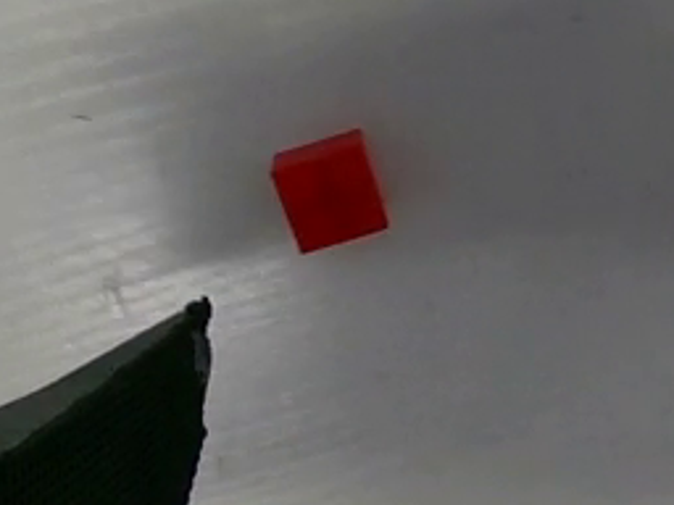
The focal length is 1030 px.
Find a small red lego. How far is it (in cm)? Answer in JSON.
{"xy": [325, 177], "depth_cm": 17.5}
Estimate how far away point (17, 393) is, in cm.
18.9
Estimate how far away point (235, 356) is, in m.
0.191
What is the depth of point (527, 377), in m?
0.200
